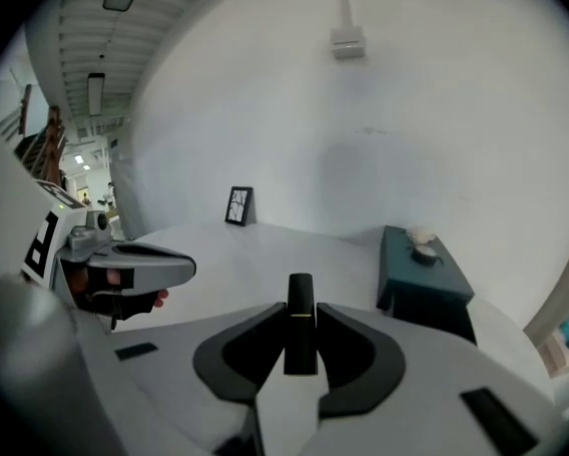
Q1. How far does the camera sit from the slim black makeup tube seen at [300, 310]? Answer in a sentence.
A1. Its depth is about 109 mm.

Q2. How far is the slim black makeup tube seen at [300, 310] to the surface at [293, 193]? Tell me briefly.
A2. Just about 418 mm.

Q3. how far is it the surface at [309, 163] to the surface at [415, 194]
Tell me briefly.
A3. 305 mm or so.

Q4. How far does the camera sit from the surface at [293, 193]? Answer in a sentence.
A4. It's about 487 mm away.

